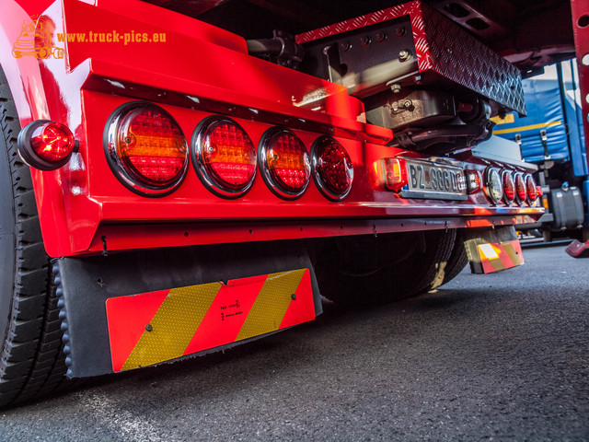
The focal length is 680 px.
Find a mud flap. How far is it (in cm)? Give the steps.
Position in the image: (179, 302)
Endpoints: (62, 320), (316, 280)
Span in the image = sqrt((316 - 62)**2 + (320 - 280)**2) = 257 px
Real span ~ 58.0 cm
Depth = focal length * real span / span in the image = 680 * 58.0 / 257 = 153.5 cm
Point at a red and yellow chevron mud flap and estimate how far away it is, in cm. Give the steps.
Position in the image: (205, 317)
Endpoints: (109, 337), (312, 293)
Span in the image = sqrt((312 - 109)**2 + (337 - 293)**2) = 208 px
Real span ~ 47.4 cm
Depth = focal length * real span / span in the image = 680 * 47.4 / 208 = 155.0 cm
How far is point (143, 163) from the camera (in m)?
1.445
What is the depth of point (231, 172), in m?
1.586
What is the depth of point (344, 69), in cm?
217.0
